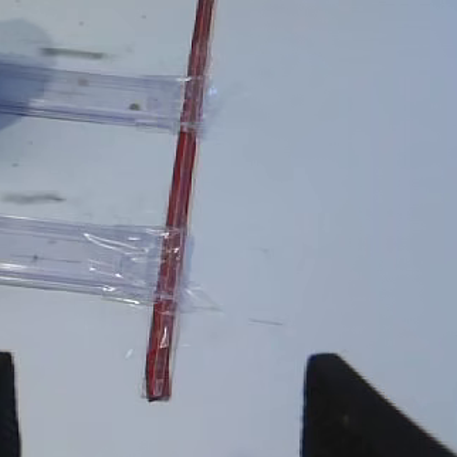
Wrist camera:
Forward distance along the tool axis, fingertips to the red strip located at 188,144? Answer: The along-axis distance from the fingertips to the red strip located at 188,144 works out to 27.0 centimetres.
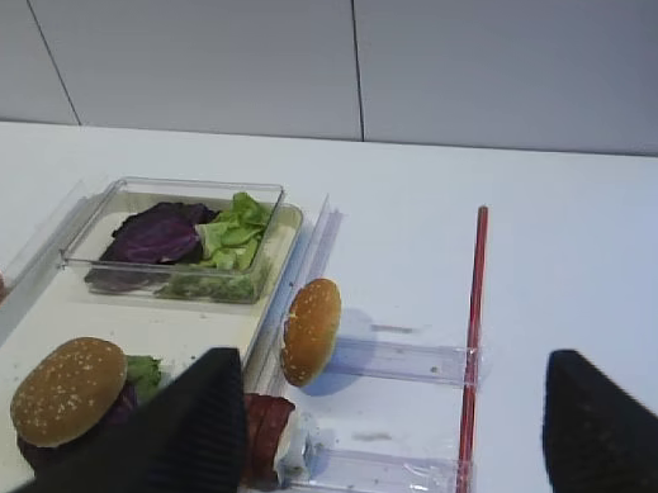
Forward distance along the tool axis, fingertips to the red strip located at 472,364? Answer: The along-axis distance from the fingertips to the red strip located at 472,364 works out to 36.9 centimetres.
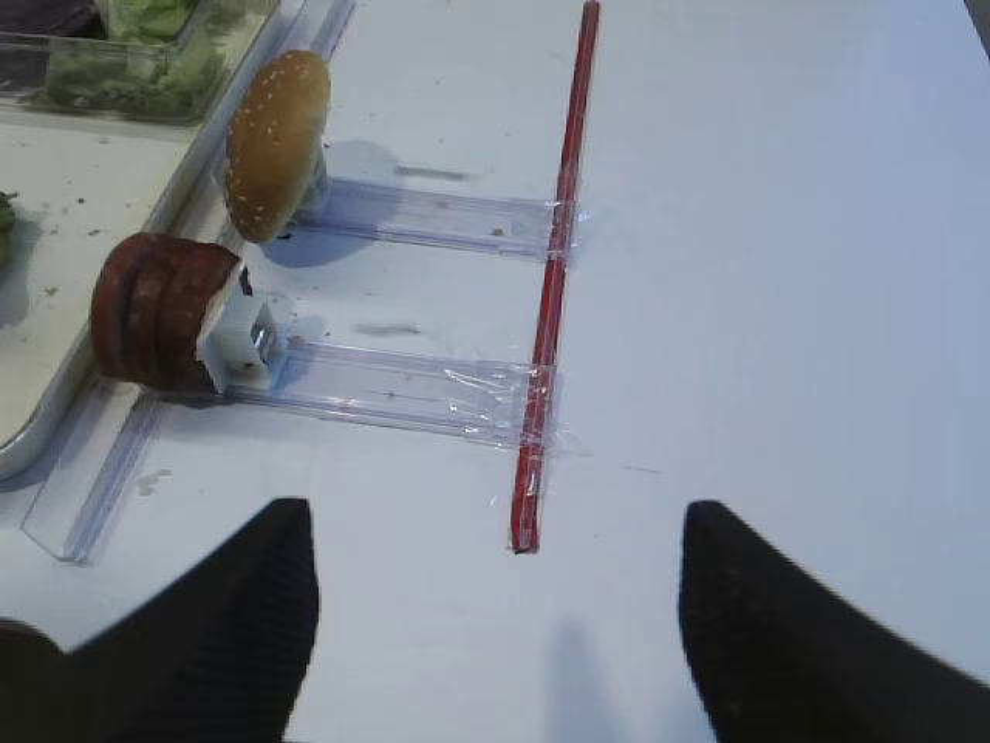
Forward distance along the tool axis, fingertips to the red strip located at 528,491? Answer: The along-axis distance from the fingertips to the red strip located at 528,491 works out to 16.8 centimetres.
